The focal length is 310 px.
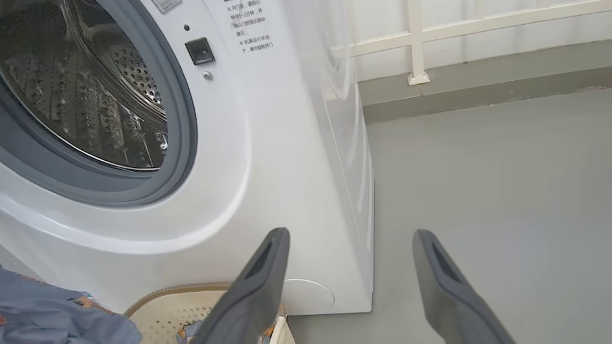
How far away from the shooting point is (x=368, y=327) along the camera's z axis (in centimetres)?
49.5

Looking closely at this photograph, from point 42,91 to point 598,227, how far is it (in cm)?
103.2

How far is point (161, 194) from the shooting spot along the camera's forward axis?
1.413 feet

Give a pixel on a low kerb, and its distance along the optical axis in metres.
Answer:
(509,72), 0.903 metres

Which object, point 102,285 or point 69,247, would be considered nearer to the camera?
point 69,247

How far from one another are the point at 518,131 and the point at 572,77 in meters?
0.270

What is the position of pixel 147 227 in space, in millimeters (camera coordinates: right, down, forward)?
(-231, 82, 479)

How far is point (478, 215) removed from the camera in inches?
23.68

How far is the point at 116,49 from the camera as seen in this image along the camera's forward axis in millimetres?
693

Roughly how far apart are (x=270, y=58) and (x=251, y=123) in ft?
0.232

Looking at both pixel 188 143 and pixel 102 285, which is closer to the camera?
pixel 188 143

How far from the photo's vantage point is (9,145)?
1.455 feet

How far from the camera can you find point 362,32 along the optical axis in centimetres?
98.4

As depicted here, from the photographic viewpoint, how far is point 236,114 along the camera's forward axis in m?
0.341

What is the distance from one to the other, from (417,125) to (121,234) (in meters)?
0.809

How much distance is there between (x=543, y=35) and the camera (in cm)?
93.8

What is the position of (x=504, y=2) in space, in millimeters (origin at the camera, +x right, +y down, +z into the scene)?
(591, -510, 873)

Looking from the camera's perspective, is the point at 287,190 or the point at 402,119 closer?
the point at 287,190
